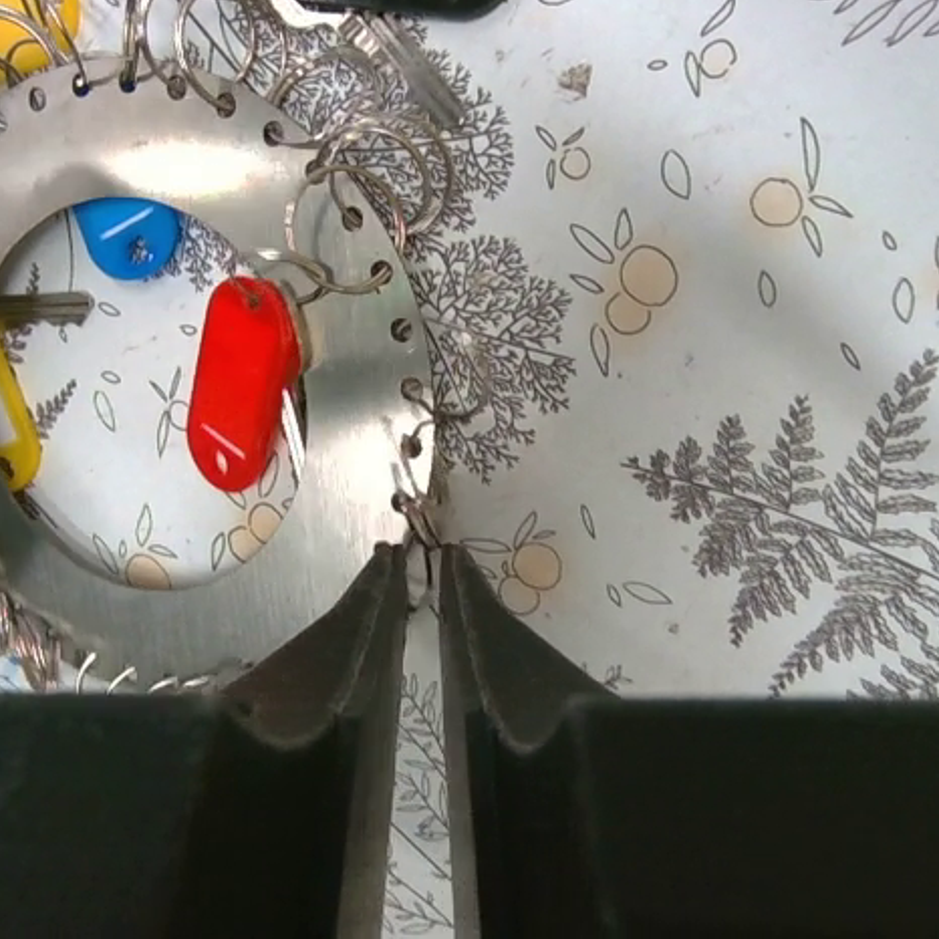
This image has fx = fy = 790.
Question: If the photo were rotated a quarter turn counterclockwise, would the red key at (250,353) end up nearer the bottom or top?
Answer: bottom

Question: Rotating the picture 90 degrees counterclockwise, which would sit farther left, the blue key at (133,234) or the yellow key at (13,434)?
Answer: the blue key

Question: After mirroring the image horizontally, which of the two has the larger x coordinate, the red key at (250,353) or the yellow key at (13,434)?
Answer: the yellow key

Question: Relative to the yellow key at (13,434), does the gripper go away from or toward it when sliding slightly right in the camera's view?
Answer: away from

Question: Cropping in from just one edge, from which edge, bottom or top, would the yellow key at (13,434) survive longer than the blue key at (133,234)?
Answer: top

